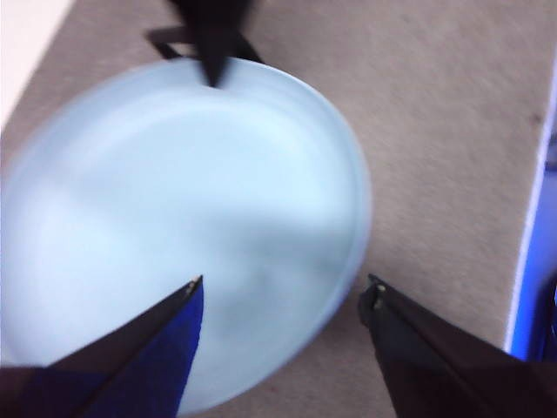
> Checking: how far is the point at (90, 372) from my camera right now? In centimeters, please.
about 7.4 centimeters
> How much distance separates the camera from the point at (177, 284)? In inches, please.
about 8.9 inches
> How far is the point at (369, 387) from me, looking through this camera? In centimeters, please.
about 27.5 centimeters
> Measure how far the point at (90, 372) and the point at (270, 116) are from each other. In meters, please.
about 0.190 meters
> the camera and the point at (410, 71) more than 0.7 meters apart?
no
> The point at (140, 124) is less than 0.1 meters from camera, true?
no
